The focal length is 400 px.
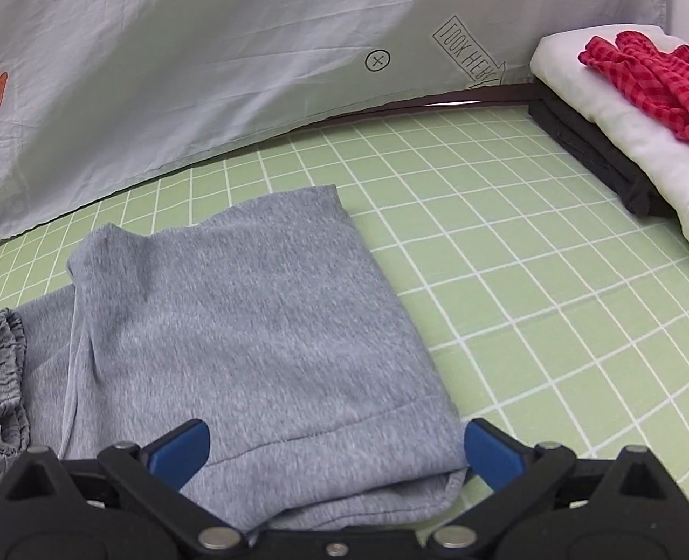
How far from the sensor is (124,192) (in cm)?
40.3

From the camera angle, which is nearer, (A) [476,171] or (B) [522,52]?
(A) [476,171]

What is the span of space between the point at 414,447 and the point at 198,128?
0.389 m

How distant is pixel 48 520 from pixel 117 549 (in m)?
0.016

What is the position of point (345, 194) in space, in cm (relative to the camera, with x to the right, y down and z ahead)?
(0.1, -7.5, 34.7)

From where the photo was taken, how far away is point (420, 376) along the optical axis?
182 mm

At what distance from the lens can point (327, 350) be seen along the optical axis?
8.37 inches

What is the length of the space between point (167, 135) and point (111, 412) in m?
0.316

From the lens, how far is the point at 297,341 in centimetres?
22.3

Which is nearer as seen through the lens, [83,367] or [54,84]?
[83,367]

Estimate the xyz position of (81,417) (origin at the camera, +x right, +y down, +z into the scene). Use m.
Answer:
(-0.153, 0.076, 0.187)

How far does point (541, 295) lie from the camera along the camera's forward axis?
24.9 centimetres

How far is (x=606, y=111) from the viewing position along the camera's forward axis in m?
0.315

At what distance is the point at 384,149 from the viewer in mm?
405

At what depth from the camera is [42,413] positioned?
196mm

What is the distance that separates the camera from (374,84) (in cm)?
40.1

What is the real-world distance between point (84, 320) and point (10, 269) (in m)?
0.217

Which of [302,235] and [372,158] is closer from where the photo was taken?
[302,235]

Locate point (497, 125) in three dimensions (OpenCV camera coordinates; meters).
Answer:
(0.187, -0.195, 0.448)

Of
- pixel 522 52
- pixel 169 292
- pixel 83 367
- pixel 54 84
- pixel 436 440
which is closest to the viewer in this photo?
pixel 436 440

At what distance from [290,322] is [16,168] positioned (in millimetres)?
408

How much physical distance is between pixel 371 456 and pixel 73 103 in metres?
0.443

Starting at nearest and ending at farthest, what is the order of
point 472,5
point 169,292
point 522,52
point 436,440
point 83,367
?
1. point 436,440
2. point 83,367
3. point 169,292
4. point 472,5
5. point 522,52
